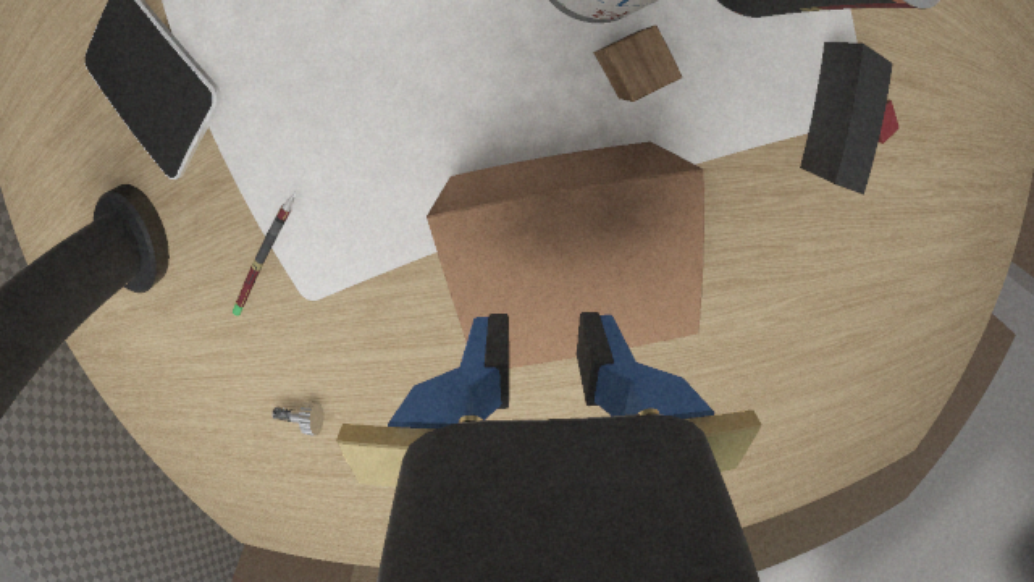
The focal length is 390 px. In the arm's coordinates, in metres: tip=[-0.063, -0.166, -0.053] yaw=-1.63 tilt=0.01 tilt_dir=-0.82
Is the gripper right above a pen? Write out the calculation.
Pen: at (264, 254)
Going straight down, the gripper lands at: (535, 268)
Offset right in the image ≈ -0.172 m
Offset up in the image ≈ -0.015 m (as if seen from straight overhead; perspective puts the point's pixel above the landing spot)
Image right, in the arm's axes = (cos(yaw), sin(yaw)) = (cos(-1.63), sin(-1.63)) = (-0.059, -0.998)
Image up, in the arm's axes = (-sin(yaw), cos(yaw)) = (0.998, -0.059)
Move = offset right × image right + offset up × image up = -0.172 × (-0.059, -0.998) + (-0.015) × (0.998, -0.059) = (-0.005, 0.173) m
Goal = tip + move = (-0.063, -0.166) + (-0.005, 0.173) = (-0.068, 0.007) m
Distance to move = √((-0.005)² + 0.173²) = 0.173 m
Lined up (within 0.02 m)? 0.173 ≥ 0.02, so no
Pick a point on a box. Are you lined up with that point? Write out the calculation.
Box: at (575, 246)
Going straight down, the gripper lands at: (535, 268)
Offset right in the image ≈ 0.015 m
Offset up in the image ≈ 0.009 m
Image right, in the arm's axes = (cos(yaw), sin(yaw)) = (cos(-1.63), sin(-1.63)) = (-0.059, -0.998)
Image up, in the arm's axes = (-sin(yaw), cos(yaw)) = (0.998, -0.059)
Move = offset right × image right + offset up × image up = 0.015 × (-0.059, -0.998) + 0.009 × (0.998, -0.059) = (0.008, -0.016) m
Goal = tip + move = (-0.063, -0.166) + (0.008, -0.016) = (-0.055, -0.182) m
Distance to move = √(0.008² + (-0.016)²) = 0.018 m
Lined up (within 0.02 m)? 0.018 < 0.02, so yes
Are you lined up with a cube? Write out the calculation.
Cube: at (638, 63)
Going straight down, the gripper lands at: (535, 268)
Offset right in the image ≈ 0.049 m
Offset up in the image ≈ 0.084 m
Image right, in the arm's axes = (cos(yaw), sin(yaw)) = (cos(-1.63), sin(-1.63)) = (-0.059, -0.998)
Image up, in the arm's axes = (-sin(yaw), cos(yaw)) = (0.998, -0.059)
Move = offset right × image right + offset up × image up = 0.049 × (-0.059, -0.998) + 0.084 × (0.998, -0.059) = (0.081, -0.054) m
Goal = tip + move = (-0.063, -0.166) + (0.081, -0.054) = (0.018, -0.220) m
Distance to move = √(0.081² + (-0.054)²) = 0.097 m
Lined up (within 0.02 m)? 0.097 ≥ 0.02, so no
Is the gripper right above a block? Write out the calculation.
Block: at (847, 115)
Going straight down, the gripper lands at: (535, 268)
Offset right in the image ≈ 0.181 m
Offset up in the image ≈ 0.079 m
Image right, in the arm's axes = (cos(yaw), sin(yaw)) = (cos(-1.63), sin(-1.63)) = (-0.059, -0.998)
Image up, in the arm's axes = (-sin(yaw), cos(yaw)) = (0.998, -0.059)
Move = offset right × image right + offset up × image up = 0.181 × (-0.059, -0.998) + 0.079 × (0.998, -0.059) = (0.068, -0.185) m
Goal = tip + move = (-0.063, -0.166) + (0.068, -0.185) = (0.005, -0.351) m
Distance to move = √(0.068² + (-0.185)²) = 0.197 m
Lined up (within 0.02 m)? 0.197 ≥ 0.02, so no
